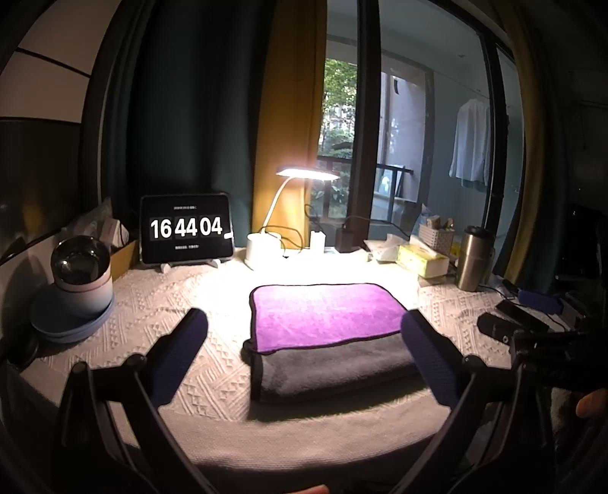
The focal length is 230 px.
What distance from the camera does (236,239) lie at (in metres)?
0.671

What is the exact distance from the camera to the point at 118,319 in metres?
0.295

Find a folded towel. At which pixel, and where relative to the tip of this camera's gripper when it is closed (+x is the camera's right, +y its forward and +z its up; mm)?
[327,334], offset (40, 222, -109)

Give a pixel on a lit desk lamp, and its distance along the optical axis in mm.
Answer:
(266,243), 586 mm

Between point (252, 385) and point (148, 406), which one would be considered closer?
point (148, 406)

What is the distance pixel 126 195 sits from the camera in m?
0.523

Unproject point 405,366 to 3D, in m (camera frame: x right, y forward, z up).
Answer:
(0.136, 0.257, -0.161)

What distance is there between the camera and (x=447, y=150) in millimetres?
1970

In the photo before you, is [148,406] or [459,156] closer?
[148,406]

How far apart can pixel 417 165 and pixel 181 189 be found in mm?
2407

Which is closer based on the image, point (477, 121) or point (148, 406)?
point (148, 406)

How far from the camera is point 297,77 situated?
1.607 feet

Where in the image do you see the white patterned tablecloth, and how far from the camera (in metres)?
(182, 304), 0.383 metres

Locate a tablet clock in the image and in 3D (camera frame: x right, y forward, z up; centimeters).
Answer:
(186, 233), at (-29.4, 54.0, 3.1)

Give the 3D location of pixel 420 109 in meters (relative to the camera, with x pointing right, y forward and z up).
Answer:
(1.311, 2.028, 1.511)

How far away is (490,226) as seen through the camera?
38.22 inches

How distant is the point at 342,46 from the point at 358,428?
5.393ft

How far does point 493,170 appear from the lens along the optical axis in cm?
88.5

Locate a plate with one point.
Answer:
(48, 311)

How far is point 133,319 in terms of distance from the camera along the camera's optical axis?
0.307m

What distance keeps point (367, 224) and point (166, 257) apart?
2.161 ft

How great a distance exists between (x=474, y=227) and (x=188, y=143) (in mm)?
777
